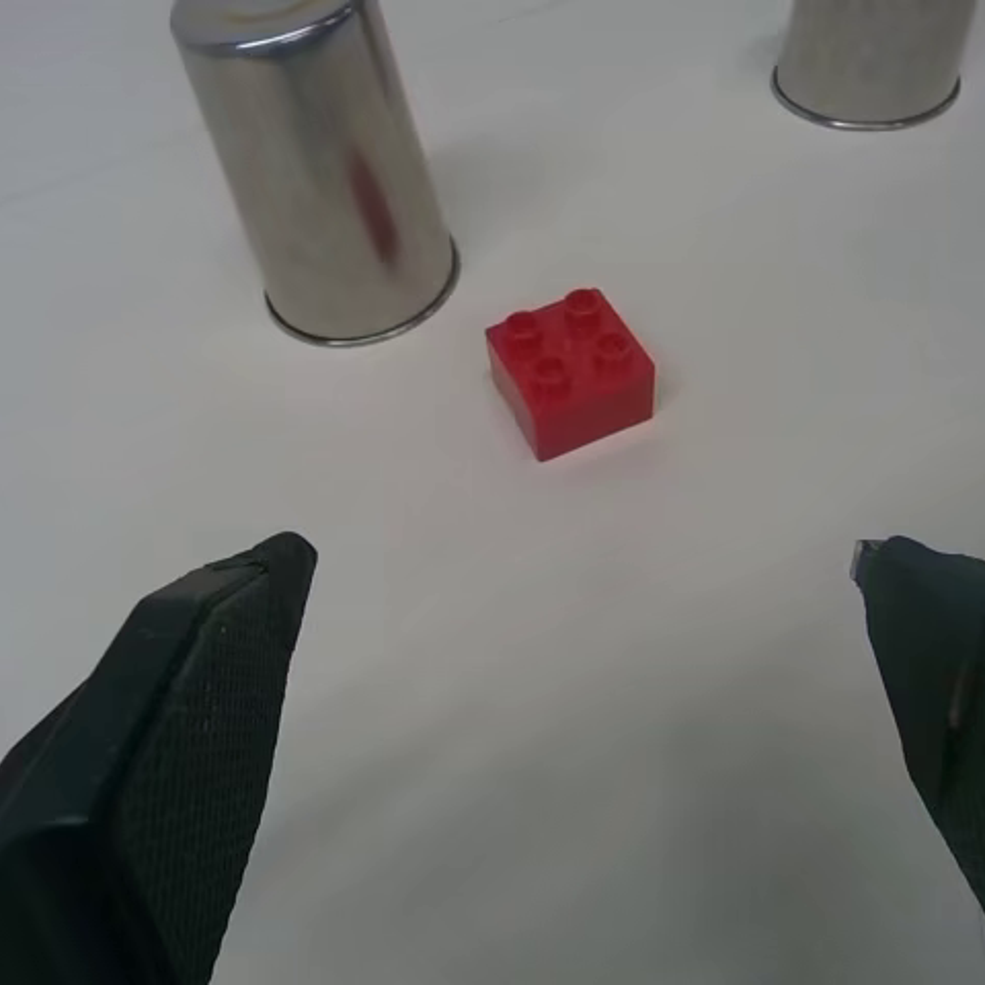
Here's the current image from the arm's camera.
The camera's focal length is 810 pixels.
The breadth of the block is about 34 mm.
